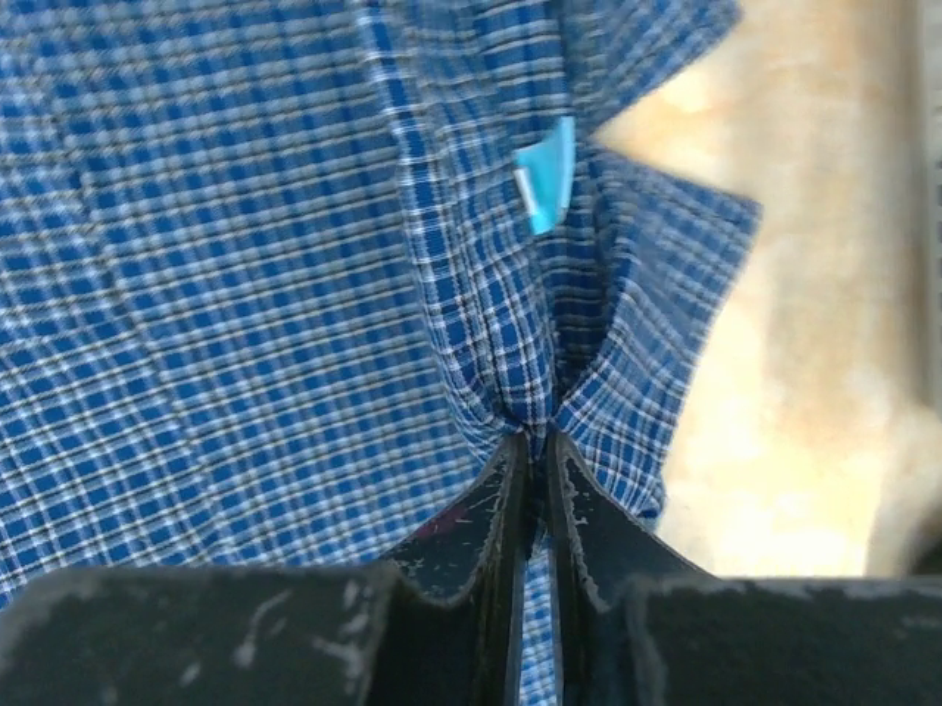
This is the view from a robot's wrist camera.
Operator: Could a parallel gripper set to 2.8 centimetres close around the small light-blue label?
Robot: yes
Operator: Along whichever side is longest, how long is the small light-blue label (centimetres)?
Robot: 2.4 centimetres
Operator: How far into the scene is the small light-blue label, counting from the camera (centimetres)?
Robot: 16.1 centimetres
